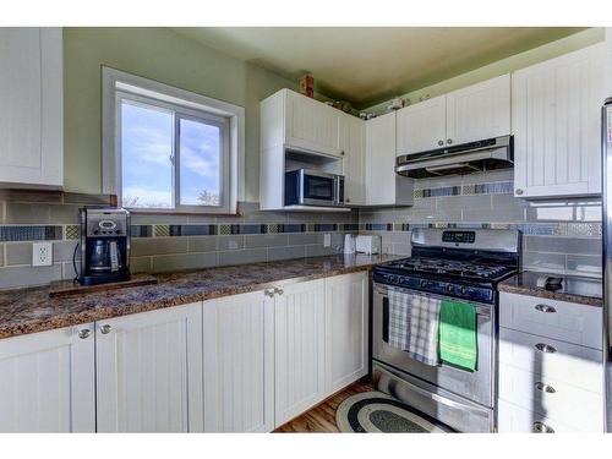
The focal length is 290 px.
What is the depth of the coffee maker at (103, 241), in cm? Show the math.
Endpoints: (103, 207), (103, 283)
Real size ≈ 37.8 cm
Apparent size = 283 - 207 = 76 px
Distance = focal length * real size / apparent size = 290 * 37.8 / 76 = 144.2 cm
